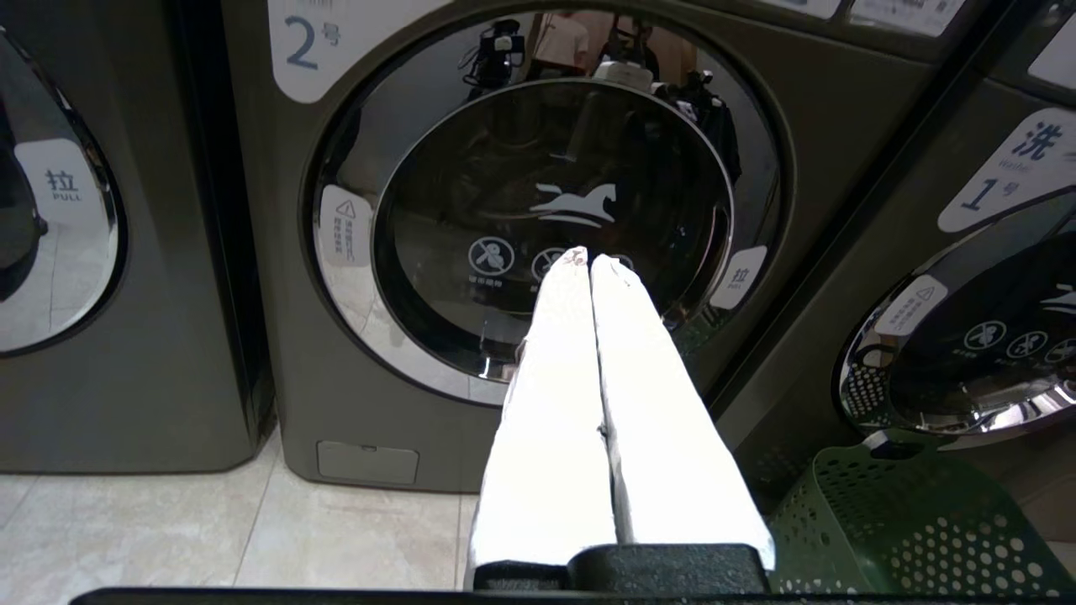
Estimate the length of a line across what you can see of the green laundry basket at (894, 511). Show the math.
Real size: about 39.5 cm
Endpoints: (777, 511), (1021, 513)
Size in the image = sqrt((1021 - 777)^2 + (513 - 511)^2) = 244 px
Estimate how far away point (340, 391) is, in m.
0.779
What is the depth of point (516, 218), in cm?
60.9
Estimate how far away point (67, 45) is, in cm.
45.3
